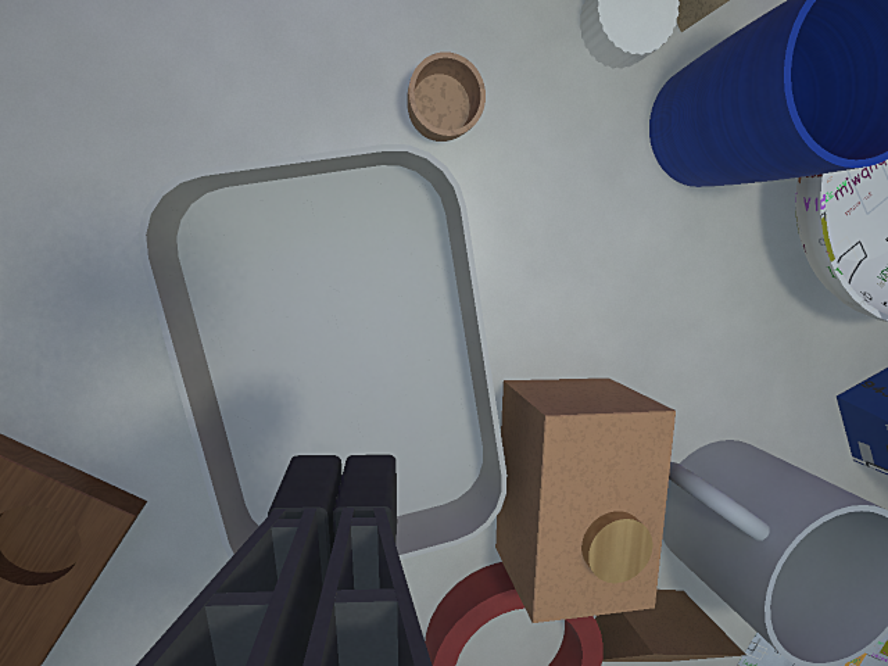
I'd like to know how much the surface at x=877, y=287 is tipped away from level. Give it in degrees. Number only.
36

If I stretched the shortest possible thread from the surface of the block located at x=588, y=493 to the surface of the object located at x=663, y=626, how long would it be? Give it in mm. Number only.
35

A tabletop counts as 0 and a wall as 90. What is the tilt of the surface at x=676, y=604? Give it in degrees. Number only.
90

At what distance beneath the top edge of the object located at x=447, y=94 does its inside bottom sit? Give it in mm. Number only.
17

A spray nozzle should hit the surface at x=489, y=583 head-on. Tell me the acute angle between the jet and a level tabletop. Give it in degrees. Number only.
0

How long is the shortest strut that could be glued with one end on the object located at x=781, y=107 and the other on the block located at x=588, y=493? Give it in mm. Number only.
112

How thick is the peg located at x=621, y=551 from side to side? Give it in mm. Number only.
32

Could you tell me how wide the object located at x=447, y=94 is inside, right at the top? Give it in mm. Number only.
31

